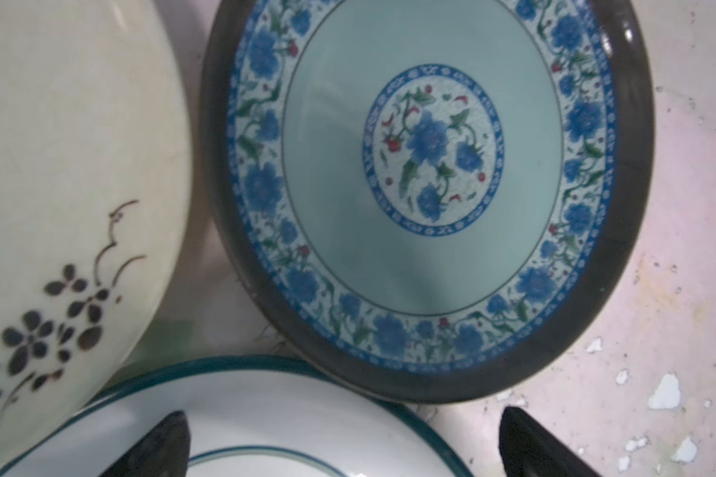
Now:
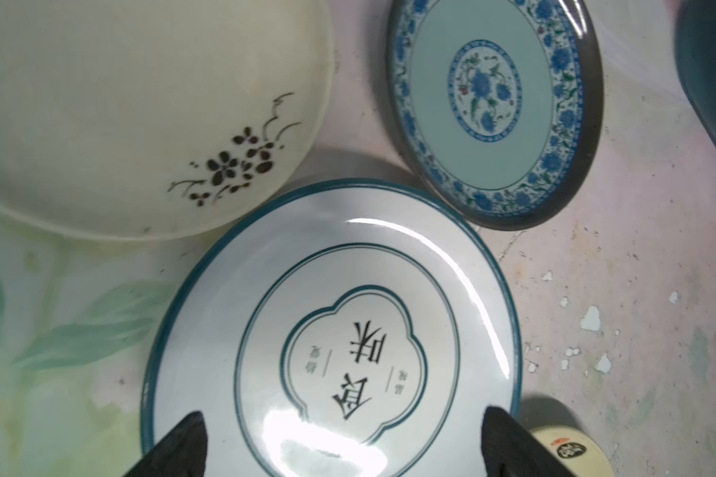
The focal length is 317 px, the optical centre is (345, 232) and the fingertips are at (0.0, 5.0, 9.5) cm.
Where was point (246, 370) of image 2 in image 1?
out of view
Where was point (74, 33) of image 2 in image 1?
out of view
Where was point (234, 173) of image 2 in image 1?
[45, 350]
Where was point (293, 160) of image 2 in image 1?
[135, 319]
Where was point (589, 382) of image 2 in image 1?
out of view
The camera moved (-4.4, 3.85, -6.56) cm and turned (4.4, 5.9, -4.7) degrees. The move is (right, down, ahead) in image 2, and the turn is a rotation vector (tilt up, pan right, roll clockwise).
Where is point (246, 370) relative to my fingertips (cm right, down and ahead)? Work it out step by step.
Same point in image 1: out of view, so can't triangulate
Depth ≈ 14.4 cm
Right of the camera ≈ -4.5 cm
Down from the camera ≈ 5.8 cm
Offset = (right, down, depth) − fingertips = (-4.5, 5.8, 14.4) − (0.0, 5.0, 9.5) = (-4.5, 0.8, 4.9) cm
Between the fingers? no
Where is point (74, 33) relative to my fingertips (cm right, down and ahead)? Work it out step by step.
Same point in image 1: out of view, so can't triangulate
Depth ≈ 11.5 cm
Right of the camera ≈ -9.8 cm
Down from the camera ≈ -6.8 cm
Offset = (right, down, depth) − fingertips = (-9.8, -6.8, 11.5) − (0.0, 5.0, 9.5) = (-9.8, -11.8, 2.0) cm
Between the fingers? no
